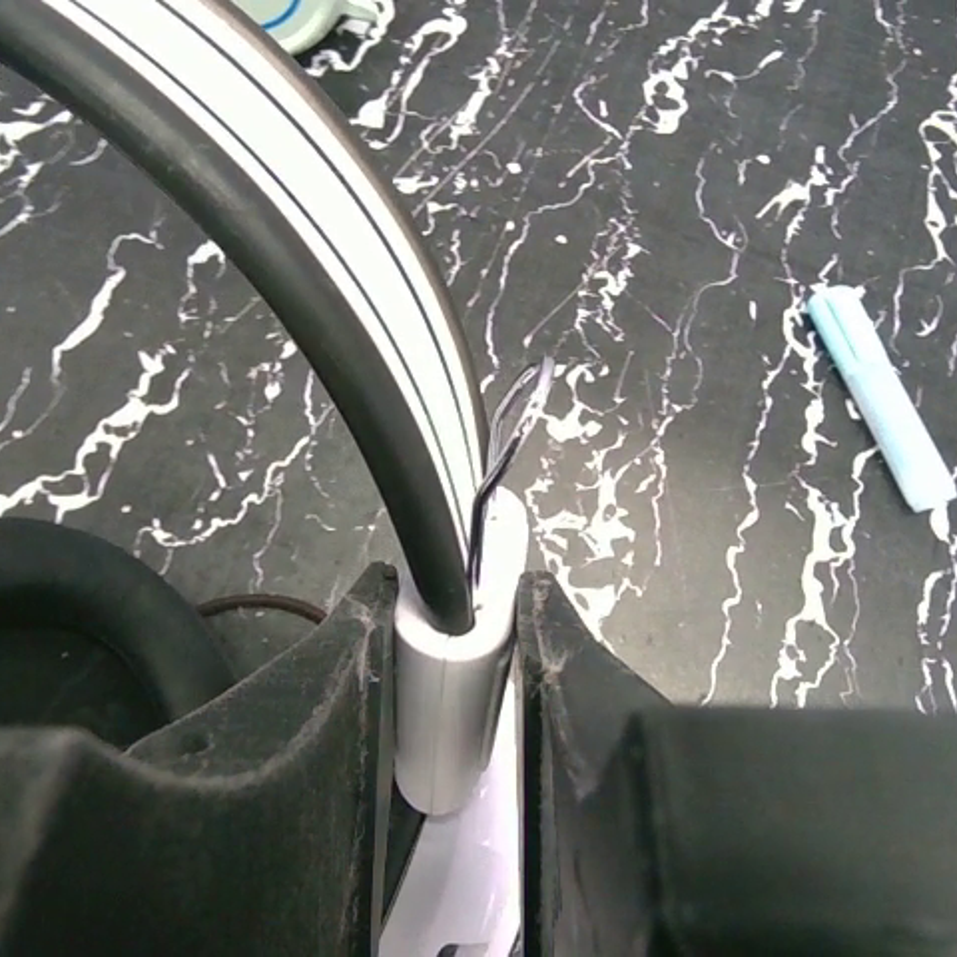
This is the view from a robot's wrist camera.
Query: If the ear cup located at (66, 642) were pushed sideways toward the image's middle, would it go right or left?
1: right
2: left
Result: 1
Query: Suppose two copies of the ear cup slid sideways at the same speed in opposite directions. Which way, left or right, is the one that exits the photo first going?
1: left
2: right
Result: 1
